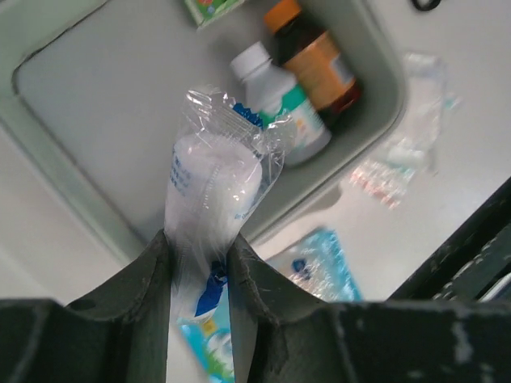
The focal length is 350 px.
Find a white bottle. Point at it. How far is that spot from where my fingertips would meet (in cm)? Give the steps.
Where the fingertips would meet: at (199, 237), depth ≈ 14.9 cm
White bottle: at (274, 93), depth ≈ 27.7 cm
Ahead = object depth - fingertip depth = 27.7 - 14.9 = 12.8 cm
Right of the fingertips ≈ 5.7 cm
Down from the fingertips ≈ -10.0 cm
Distance = sqrt(ahead^2 + right^2 + down^2) = sqrt(12.8^2 + 5.7^2 + (-10.0)^2) = 17.2 cm
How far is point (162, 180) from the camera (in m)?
0.307
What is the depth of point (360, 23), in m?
0.264
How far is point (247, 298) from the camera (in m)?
0.079
